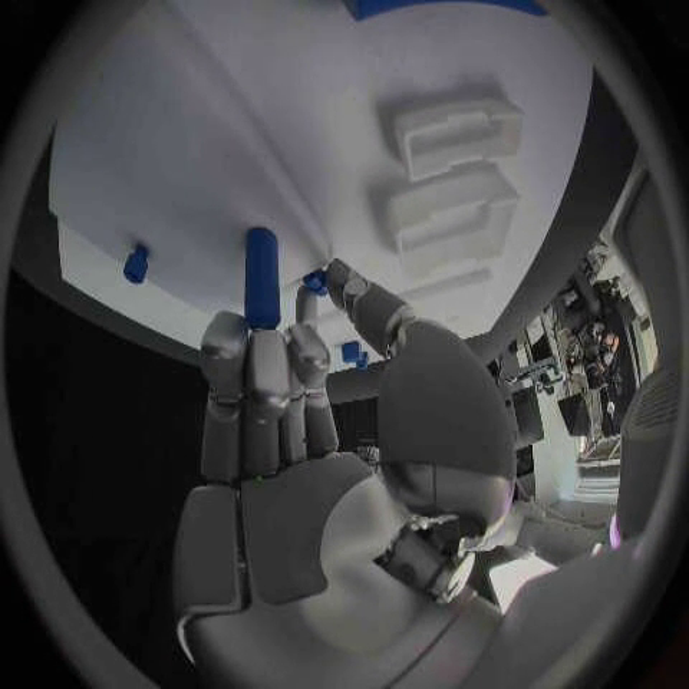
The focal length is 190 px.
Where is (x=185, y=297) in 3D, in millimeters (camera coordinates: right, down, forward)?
(-118, -28, 119)

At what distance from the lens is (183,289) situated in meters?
0.111

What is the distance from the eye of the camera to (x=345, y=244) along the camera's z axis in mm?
116

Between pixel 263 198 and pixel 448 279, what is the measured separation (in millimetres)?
147

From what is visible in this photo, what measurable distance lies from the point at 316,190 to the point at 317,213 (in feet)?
0.039

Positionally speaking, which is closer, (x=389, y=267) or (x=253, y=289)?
(x=253, y=289)

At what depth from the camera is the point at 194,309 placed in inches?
5.98

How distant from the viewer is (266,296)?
0.078 meters

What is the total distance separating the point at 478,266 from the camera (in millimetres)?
131

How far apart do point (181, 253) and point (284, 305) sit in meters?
0.092

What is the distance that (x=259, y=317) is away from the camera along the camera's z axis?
0.247ft

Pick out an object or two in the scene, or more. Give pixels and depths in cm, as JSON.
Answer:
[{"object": "blue cylindrical peg", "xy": [259, 276], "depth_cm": 7.8}]

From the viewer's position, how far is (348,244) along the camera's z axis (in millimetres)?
117

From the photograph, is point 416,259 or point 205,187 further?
point 416,259

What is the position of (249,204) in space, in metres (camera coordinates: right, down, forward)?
(-0.043, -0.053, 0.077)

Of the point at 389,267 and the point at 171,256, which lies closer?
the point at 171,256

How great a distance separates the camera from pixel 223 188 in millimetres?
67
